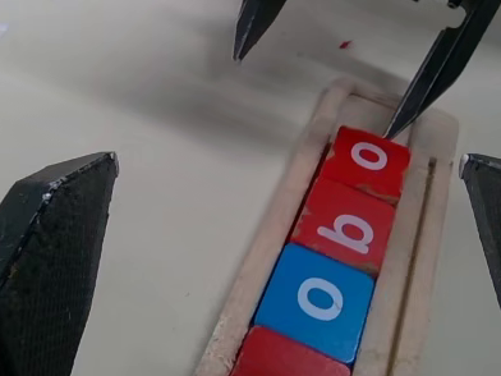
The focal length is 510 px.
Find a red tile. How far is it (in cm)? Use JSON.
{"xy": [344, 223], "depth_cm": 18.0}
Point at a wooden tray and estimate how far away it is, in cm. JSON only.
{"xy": [385, 372], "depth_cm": 14.9}
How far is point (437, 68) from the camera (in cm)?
19.9
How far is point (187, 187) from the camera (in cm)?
18.9
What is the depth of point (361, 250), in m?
0.173
